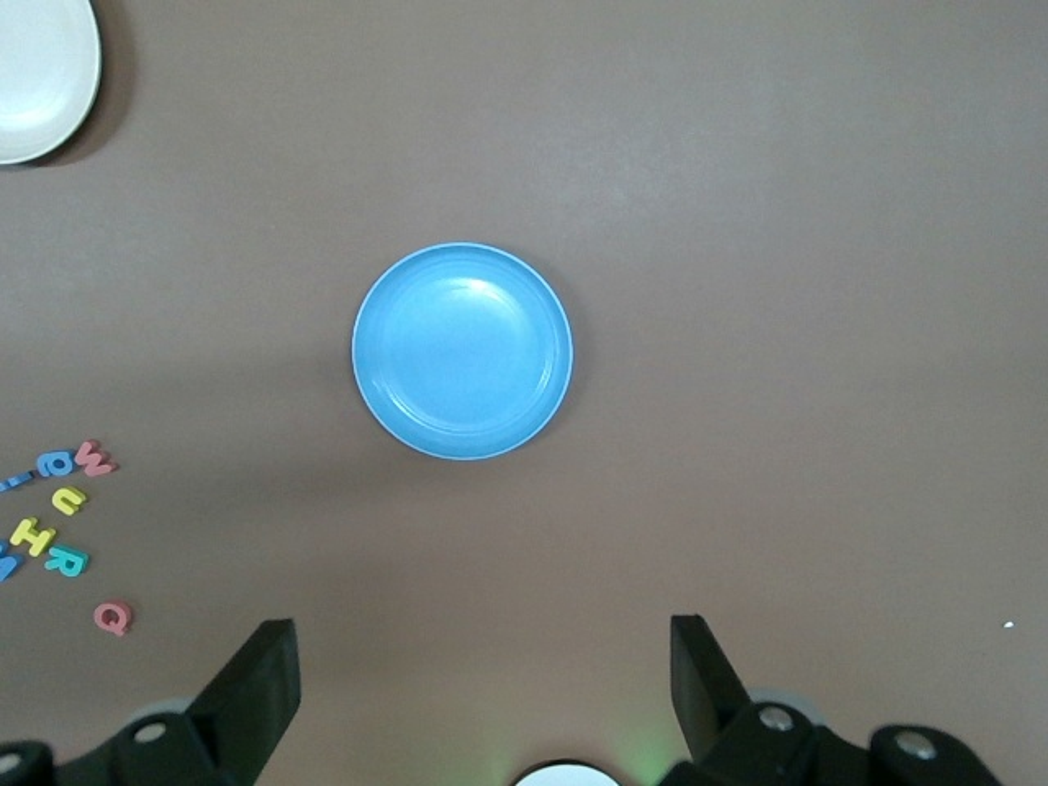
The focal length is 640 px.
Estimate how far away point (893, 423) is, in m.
0.616
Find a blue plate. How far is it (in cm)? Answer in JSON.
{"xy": [464, 352], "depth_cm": 58.8}
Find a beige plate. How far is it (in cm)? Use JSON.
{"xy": [35, 74], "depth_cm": 52.7}
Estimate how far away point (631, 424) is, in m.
0.612
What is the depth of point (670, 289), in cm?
58.3
